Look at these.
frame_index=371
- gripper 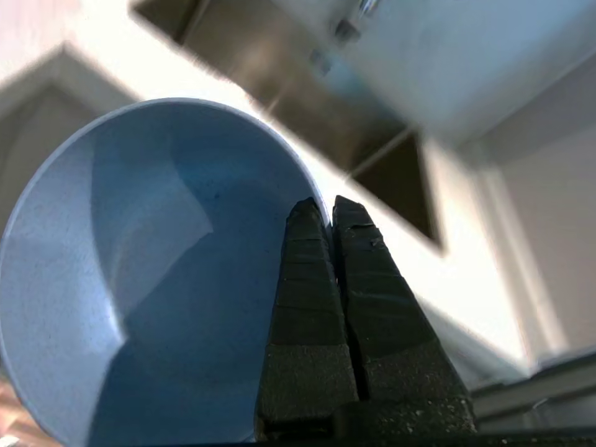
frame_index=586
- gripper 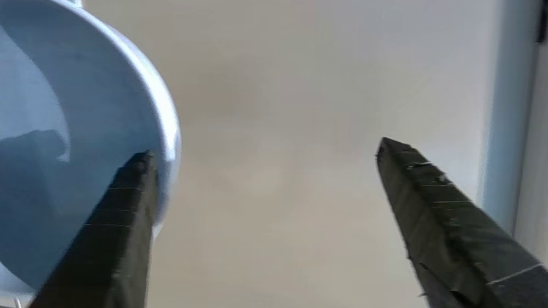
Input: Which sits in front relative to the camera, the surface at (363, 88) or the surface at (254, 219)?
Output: the surface at (363, 88)
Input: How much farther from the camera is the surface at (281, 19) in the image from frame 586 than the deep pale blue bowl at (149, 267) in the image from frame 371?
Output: 5.2 centimetres
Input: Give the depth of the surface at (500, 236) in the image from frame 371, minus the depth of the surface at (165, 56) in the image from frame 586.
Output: 48.2 centimetres
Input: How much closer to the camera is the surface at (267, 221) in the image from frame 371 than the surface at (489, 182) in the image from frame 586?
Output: 6.3 centimetres
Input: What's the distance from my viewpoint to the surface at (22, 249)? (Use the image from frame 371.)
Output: about 14.0 centimetres
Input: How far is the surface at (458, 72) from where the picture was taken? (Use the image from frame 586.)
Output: about 21.1 centimetres
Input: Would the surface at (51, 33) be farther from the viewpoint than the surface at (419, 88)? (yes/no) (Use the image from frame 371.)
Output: no
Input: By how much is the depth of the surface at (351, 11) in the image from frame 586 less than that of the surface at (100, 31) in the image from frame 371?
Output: 18.6 centimetres
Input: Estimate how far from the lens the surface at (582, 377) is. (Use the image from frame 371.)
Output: about 54.8 centimetres
